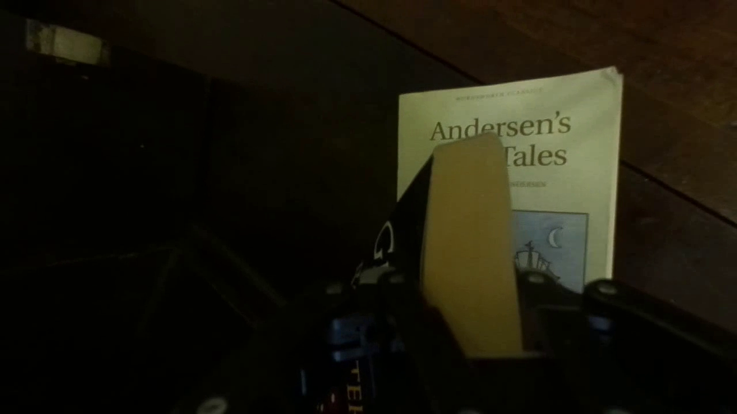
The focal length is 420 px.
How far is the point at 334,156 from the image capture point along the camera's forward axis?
322 millimetres

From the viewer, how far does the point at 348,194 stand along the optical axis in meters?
0.32

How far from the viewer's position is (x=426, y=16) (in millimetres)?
285

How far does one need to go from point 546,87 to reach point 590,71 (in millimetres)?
25

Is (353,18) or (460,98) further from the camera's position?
(353,18)

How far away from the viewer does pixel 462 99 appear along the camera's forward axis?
0.877 ft

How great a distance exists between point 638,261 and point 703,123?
79 millimetres

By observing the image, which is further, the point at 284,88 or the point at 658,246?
the point at 284,88

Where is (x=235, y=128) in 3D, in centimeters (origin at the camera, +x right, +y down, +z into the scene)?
(-11.8, -7.0, 36.6)

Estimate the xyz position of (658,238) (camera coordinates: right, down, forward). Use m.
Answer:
(0.157, 0.016, 0.231)

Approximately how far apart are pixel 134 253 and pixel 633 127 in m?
0.37

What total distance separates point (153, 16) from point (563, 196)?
403mm

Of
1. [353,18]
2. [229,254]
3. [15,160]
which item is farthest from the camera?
[229,254]

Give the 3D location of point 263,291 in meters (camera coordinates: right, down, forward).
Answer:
(-0.092, 0.070, 0.359)

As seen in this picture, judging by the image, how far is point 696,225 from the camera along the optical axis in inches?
8.78

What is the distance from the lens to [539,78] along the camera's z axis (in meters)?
0.25

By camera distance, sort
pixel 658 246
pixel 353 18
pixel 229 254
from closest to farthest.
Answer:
pixel 658 246 → pixel 353 18 → pixel 229 254

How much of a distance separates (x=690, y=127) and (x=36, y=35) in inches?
14.61

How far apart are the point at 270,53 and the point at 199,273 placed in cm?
20.4

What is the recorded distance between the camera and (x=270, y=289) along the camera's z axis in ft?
1.17

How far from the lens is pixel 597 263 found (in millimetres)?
239

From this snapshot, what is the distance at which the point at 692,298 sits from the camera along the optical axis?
0.23 meters

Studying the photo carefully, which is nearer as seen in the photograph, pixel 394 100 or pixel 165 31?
pixel 394 100
